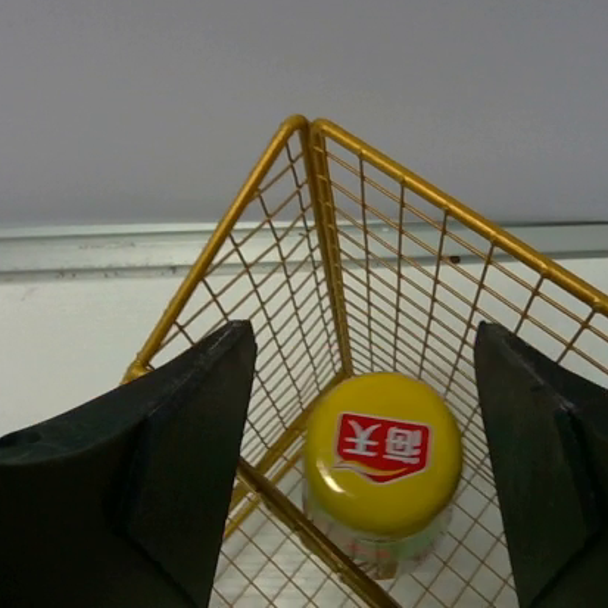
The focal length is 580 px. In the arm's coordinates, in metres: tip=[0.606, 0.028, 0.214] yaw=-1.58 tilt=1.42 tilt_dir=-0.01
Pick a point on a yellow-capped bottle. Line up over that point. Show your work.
Yellow-capped bottle: pixel (383, 460)
Where the gripper would land: (375, 485)
Gap right in the image ≈ 0.005 m
Gap up in the image ≈ -0.035 m (measured in the arm's xy plane; from this camera angle, the point appears above the landing spot)
Image right, in the arm's axes = (cos(yaw), sin(yaw)) = (cos(-1.58), sin(-1.58)) = (-0.009, -1.000)
Image up, in the arm's axes = (-sin(yaw), cos(yaw)) = (1.000, -0.009)
Move = gap right * image right + gap up * image up = 0.005 * (-0.009, -1.000) + (-0.035) * (1.000, -0.009) = (-0.035, -0.005) m
Target = tip + move = (0.606, 0.028) + (-0.035, -0.005) = (0.571, 0.023) m
Distance to move = sqrt((-0.035)^2 + (-0.005)^2) = 0.035 m
Lined up to begin with (within 0.02 m)? 0.035 >= 0.02, so no
